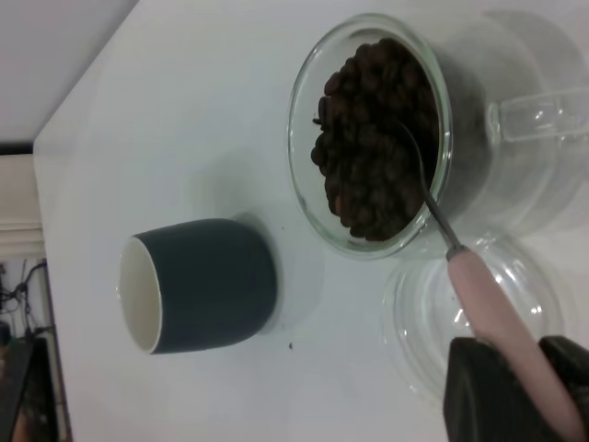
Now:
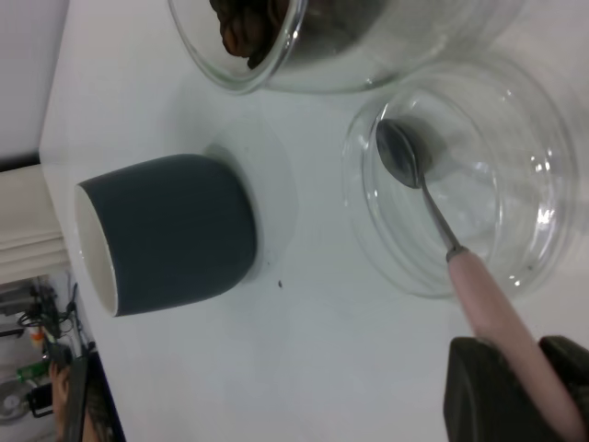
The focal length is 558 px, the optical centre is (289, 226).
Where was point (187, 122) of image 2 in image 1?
[224, 185]
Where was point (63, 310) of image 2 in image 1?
[12, 289]
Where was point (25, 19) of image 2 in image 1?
[66, 38]
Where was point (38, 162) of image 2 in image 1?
[30, 152]
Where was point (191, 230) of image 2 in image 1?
[229, 293]
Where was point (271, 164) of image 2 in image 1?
[304, 248]
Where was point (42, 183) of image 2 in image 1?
[31, 173]
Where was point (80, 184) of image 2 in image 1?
[137, 236]
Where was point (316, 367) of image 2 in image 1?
[311, 422]
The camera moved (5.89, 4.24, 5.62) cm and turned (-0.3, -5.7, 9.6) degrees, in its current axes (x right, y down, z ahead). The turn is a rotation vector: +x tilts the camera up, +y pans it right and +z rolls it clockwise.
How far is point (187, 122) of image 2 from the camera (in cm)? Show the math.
Match in image 1: (224, 185)
Lens distortion: small
With the camera's turn undone = (224, 185) rotated by (0.3, 5.7, -9.6) degrees = (273, 189)
Parallax in x = 273 - 187 = 86 px
Pixels from centre = 273 - 289 = -16 px
Depth = (focal length * move right - pixels from centre * move ahead) / parallax = (558 * 5.89 - (-16) * 5.62) / 86 = (3286.62 - (-89.92)) / 86 = 3376.54 / 86 = 39.3 cm
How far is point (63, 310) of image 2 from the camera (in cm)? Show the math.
Match in image 1: (12, 289)
Lens distortion: small
With the camera's turn undone = (12, 289) rotated by (0.3, 5.7, -9.6) degrees = (91, 322)
Parallax in x = 91 - 63 = 28 px
Pixels from centre = 91 - 289 = -198 px
Depth = (focal length * move right - pixels from centre * move ahead) / parallax = (558 * 5.89 - (-198) * 5.62) / 28 = (3286.62 - (-1112.76)) / 28 = 4399.38 / 28 = 157.1 cm
